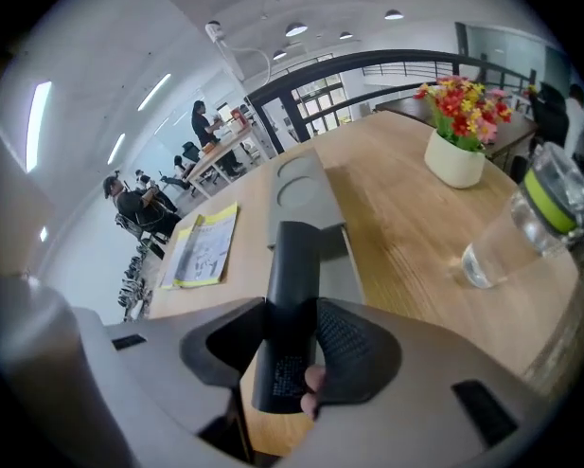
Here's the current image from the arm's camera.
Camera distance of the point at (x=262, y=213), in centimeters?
37.0 cm

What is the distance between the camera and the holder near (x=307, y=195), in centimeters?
23.5 cm

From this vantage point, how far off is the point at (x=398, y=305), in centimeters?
15.1 cm

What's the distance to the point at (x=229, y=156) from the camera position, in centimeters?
266.1 cm

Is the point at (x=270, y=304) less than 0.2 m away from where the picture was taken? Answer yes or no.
Yes

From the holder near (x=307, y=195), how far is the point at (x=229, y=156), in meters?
3.186 m

